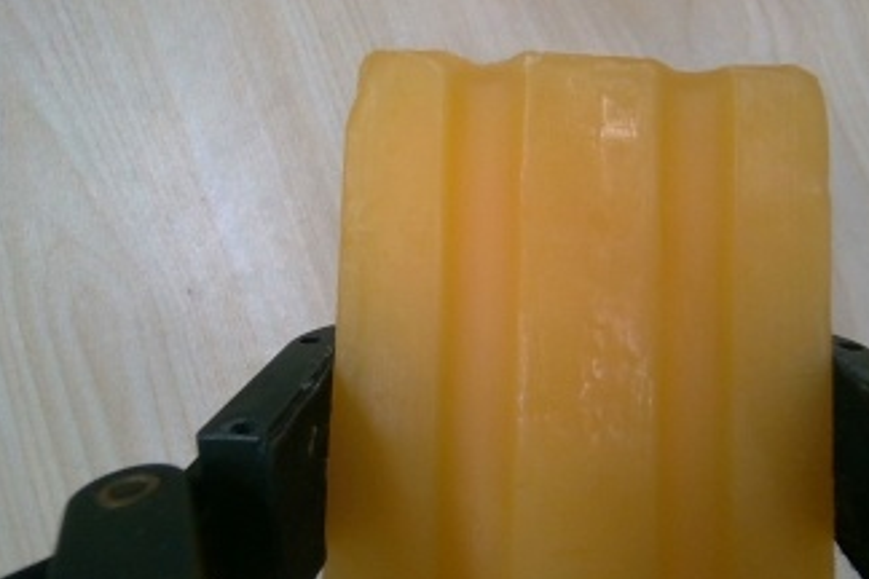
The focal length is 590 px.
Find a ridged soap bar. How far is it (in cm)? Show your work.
Location: (580, 427)
Edge pixels: (339, 344), (830, 344)
Size in the image = 830 - 339 = 491 px
Actual size ≈ 6.0 cm
Distance = focal length * actual size / size in the image = 590 * 6.0 / 491 = 7.2 cm
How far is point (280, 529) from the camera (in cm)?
6.4
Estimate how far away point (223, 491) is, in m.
0.06
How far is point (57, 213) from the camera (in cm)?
14.4
